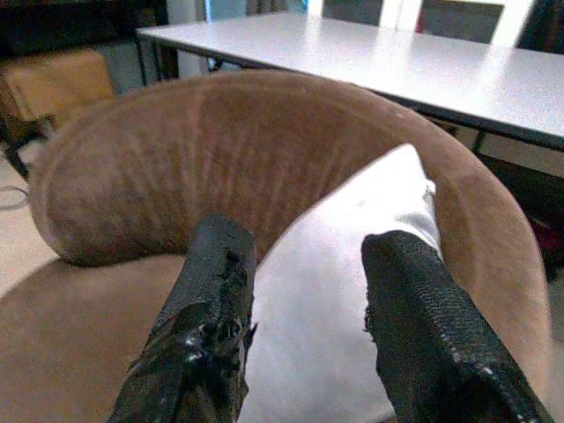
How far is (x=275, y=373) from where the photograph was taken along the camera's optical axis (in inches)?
11.72

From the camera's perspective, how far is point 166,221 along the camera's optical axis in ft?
2.339

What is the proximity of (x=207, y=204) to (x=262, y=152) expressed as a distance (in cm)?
15.4

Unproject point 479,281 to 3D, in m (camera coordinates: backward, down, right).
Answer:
(-0.359, 0.072, 0.195)

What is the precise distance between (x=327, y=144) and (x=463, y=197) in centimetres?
21.4

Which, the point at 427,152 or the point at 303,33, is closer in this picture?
the point at 427,152

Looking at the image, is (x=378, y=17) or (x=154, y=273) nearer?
(x=154, y=273)

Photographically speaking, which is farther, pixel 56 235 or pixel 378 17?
pixel 378 17

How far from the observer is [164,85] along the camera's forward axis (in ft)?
2.278

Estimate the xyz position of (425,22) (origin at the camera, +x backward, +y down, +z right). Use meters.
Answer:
(-1.124, -0.590, 0.442)

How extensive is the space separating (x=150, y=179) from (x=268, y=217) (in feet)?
0.801

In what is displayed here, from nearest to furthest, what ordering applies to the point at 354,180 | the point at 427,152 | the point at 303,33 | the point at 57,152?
1. the point at 354,180
2. the point at 427,152
3. the point at 57,152
4. the point at 303,33

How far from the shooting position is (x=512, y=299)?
1.129ft

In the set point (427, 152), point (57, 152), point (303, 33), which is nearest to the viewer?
point (427, 152)

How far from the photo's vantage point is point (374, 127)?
53.5cm

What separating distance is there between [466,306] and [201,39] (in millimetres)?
977

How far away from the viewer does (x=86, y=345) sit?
0.556 m

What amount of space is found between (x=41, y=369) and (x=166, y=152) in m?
0.393

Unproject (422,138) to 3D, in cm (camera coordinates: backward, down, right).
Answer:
(-50.5, -10.0, 19.5)

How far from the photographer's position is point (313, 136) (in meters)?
0.575

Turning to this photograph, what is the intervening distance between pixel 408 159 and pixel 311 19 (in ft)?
3.314

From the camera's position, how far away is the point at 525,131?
53.6cm

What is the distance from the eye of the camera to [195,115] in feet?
2.169
